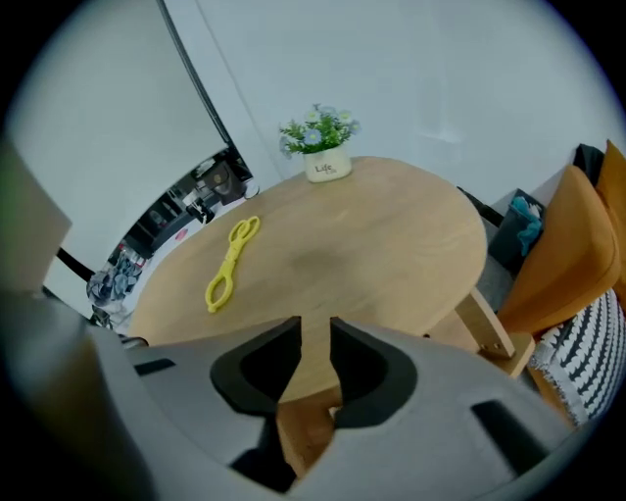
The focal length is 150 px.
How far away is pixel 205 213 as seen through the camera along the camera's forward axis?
1.966 ft

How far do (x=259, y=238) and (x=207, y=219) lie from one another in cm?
51.6

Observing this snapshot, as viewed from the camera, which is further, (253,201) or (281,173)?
(281,173)

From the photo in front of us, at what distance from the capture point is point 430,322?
12.3cm

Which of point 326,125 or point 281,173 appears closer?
point 326,125

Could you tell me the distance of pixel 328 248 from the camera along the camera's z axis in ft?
0.74

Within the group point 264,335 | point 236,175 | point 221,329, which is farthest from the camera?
point 236,175

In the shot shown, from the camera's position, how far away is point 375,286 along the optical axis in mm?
168

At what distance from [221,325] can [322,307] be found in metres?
0.16

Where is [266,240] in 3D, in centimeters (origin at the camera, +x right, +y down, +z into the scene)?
(-9.1, -1.9, 28.5)

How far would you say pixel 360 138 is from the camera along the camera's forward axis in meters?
0.59

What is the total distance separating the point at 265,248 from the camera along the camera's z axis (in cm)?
27.2

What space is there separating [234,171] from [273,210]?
48.2 centimetres

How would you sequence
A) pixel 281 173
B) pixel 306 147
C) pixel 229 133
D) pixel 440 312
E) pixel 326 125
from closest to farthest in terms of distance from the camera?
1. pixel 440 312
2. pixel 326 125
3. pixel 306 147
4. pixel 229 133
5. pixel 281 173

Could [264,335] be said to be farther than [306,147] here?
No

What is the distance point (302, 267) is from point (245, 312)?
0.358ft

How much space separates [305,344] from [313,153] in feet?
1.22

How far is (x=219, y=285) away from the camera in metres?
0.25

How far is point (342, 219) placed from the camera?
0.26 m

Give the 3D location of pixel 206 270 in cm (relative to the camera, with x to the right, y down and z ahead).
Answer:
(-24.3, 4.6, 29.4)

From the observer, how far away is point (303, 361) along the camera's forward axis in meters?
0.14

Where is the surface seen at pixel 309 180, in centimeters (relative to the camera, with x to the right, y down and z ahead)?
(-1.1, -19.7, 39.3)

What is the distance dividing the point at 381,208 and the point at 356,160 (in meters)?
0.25
